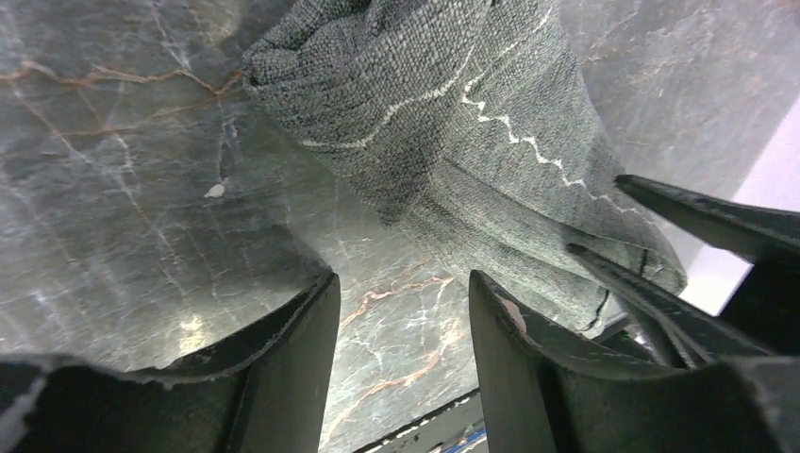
Please report the distance between the fingertips and the dark grey napkin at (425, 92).

7.5cm

